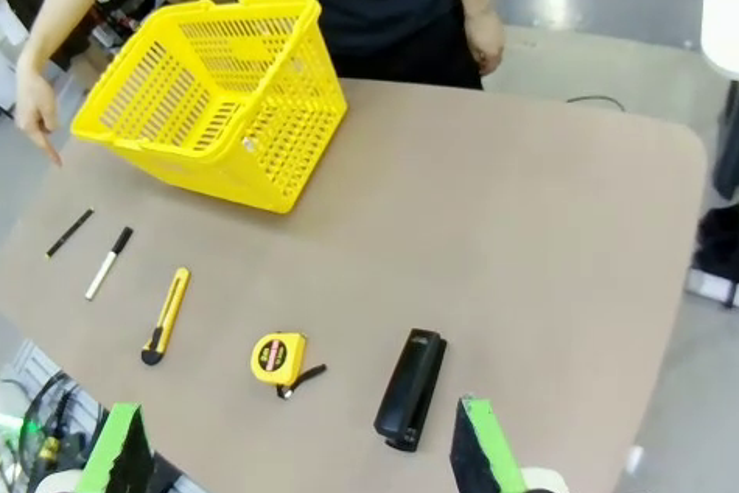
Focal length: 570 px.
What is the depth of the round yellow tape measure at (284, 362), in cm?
66.7
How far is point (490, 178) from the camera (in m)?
0.632
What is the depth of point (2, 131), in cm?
375.4
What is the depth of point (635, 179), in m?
0.539
